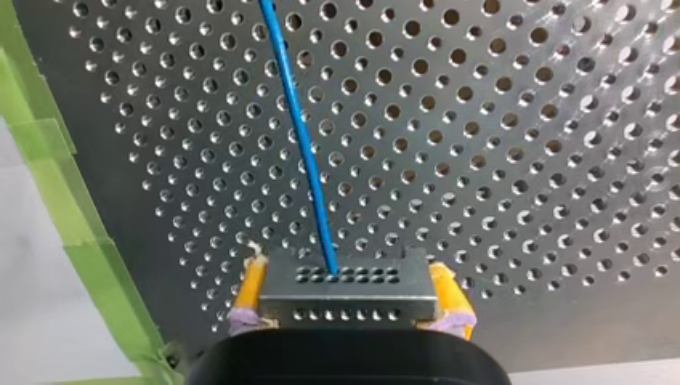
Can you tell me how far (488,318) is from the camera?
1.015 feet

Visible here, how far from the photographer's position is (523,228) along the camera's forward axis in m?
0.279

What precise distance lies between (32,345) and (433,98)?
1.246 ft

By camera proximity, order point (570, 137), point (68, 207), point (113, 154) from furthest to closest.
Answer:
point (68, 207) > point (113, 154) > point (570, 137)

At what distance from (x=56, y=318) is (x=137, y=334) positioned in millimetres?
68

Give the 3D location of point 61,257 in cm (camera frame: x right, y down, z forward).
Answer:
(-20.4, 3.7, 35.3)

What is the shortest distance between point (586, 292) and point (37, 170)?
35.8 cm

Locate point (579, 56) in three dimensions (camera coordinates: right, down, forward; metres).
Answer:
(0.116, -0.073, 0.237)

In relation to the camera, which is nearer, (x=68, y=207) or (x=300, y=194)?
(x=300, y=194)

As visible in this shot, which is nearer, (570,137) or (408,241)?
(570,137)

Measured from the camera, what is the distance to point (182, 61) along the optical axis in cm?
27.4

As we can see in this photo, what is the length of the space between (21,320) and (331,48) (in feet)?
1.102

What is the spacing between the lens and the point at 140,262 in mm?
343

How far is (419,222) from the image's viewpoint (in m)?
0.290

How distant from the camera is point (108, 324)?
37.4 centimetres

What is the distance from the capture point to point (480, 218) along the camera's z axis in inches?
11.08

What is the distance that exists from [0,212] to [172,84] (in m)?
0.176

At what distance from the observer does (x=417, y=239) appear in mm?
296

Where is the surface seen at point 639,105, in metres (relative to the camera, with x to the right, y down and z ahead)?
(0.148, -0.050, 0.242)

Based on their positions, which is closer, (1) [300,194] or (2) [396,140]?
(2) [396,140]

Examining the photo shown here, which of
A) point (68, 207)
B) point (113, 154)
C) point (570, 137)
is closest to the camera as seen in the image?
point (570, 137)

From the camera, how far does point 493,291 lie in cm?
30.0

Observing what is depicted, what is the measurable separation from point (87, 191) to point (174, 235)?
0.208ft
